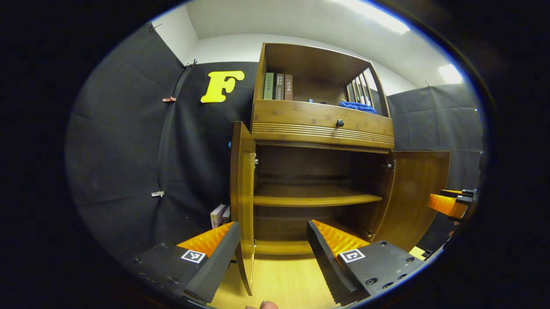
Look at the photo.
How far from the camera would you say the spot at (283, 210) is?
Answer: around 78.5 centimeters
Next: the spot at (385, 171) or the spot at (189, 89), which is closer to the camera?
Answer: the spot at (385, 171)
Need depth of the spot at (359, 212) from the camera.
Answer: around 61.0 centimeters
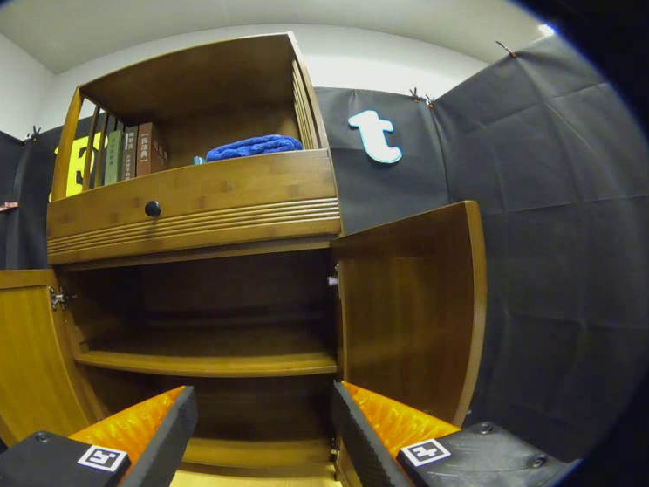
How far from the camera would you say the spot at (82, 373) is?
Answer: around 35.9 centimeters
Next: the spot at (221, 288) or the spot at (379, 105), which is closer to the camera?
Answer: the spot at (221, 288)
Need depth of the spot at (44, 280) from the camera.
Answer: around 31.7 centimeters
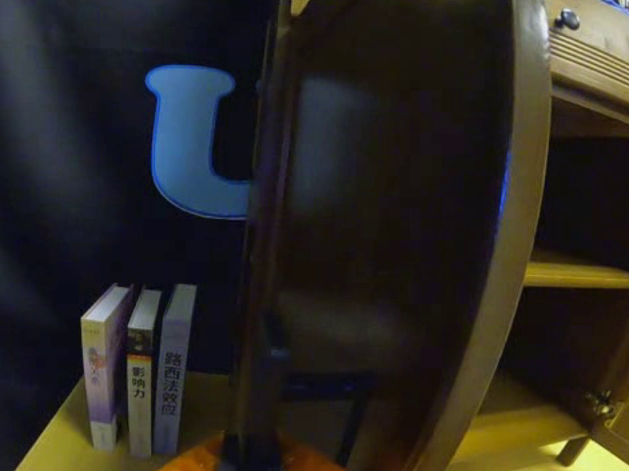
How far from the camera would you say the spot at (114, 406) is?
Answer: around 50.2 centimeters
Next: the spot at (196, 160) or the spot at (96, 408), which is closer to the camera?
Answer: the spot at (96, 408)
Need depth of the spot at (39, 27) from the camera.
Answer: around 57.7 centimeters
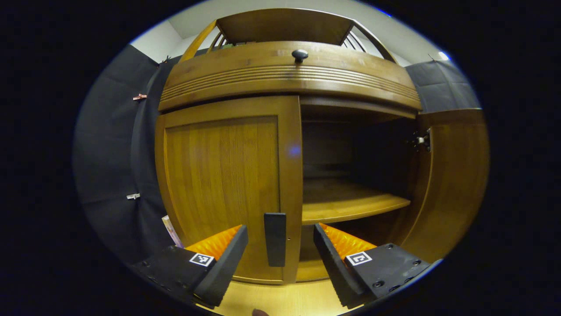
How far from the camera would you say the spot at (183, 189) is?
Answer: around 21.4 centimeters
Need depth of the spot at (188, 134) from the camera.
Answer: around 20.2 centimeters
